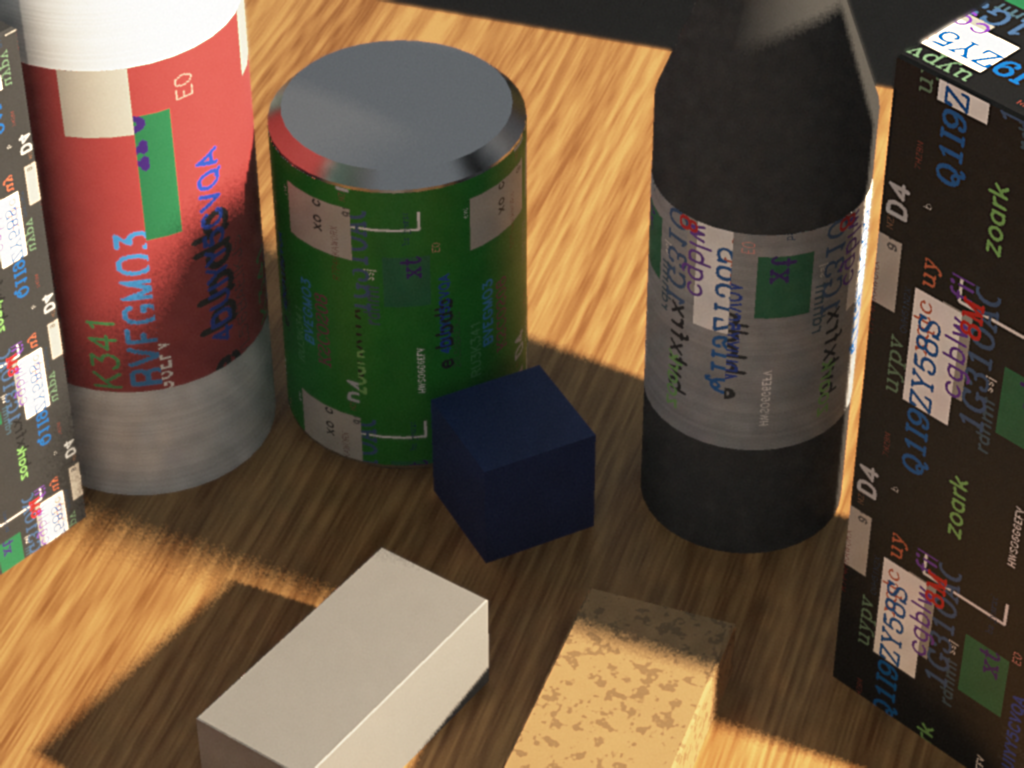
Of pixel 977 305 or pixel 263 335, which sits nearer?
pixel 977 305

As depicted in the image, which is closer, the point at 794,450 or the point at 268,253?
the point at 794,450

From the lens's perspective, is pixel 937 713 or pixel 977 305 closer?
pixel 977 305

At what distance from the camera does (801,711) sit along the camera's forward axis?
0.73 m

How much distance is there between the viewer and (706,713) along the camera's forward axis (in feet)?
2.35

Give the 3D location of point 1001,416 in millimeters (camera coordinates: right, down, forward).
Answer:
(117, 8, 642)

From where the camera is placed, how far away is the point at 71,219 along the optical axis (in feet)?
2.42

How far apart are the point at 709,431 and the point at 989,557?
11.1 cm

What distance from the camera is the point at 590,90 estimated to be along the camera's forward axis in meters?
0.97

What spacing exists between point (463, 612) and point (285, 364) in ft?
0.43

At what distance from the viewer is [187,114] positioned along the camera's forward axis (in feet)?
2.38

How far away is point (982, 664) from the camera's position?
0.69 meters

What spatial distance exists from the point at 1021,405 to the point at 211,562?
0.843 feet

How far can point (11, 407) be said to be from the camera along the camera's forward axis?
746 millimetres

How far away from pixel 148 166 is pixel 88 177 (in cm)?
1.6

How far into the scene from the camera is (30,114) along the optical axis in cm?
71.9

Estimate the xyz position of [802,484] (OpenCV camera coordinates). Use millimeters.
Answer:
(83, 29, 769)
